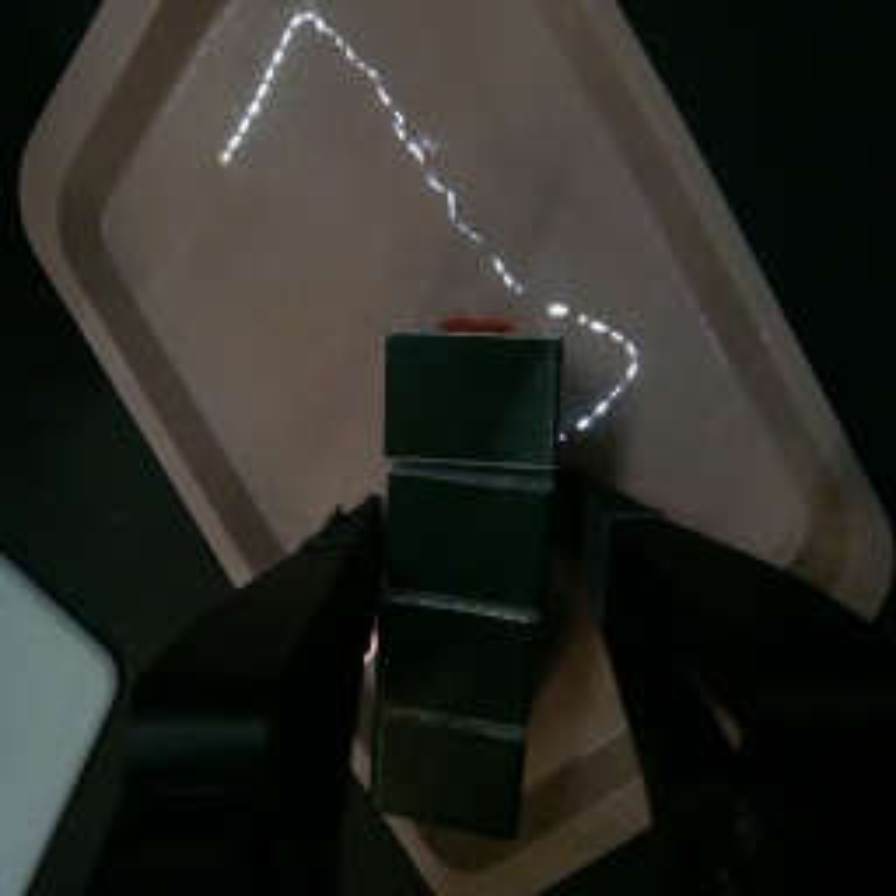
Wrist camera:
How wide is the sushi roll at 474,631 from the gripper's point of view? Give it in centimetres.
About 3 centimetres, judging by the image.
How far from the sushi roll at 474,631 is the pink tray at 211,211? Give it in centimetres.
I get 12 centimetres.
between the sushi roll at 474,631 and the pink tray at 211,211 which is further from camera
I think the pink tray.
